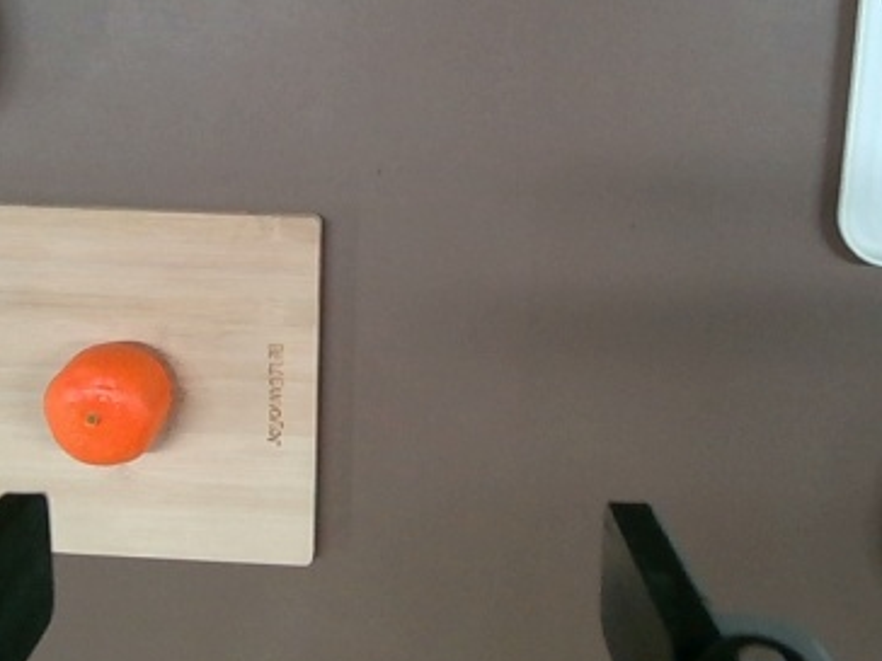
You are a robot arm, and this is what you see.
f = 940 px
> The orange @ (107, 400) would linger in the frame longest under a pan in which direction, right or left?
left
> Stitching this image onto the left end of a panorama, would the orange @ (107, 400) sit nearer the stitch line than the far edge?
no
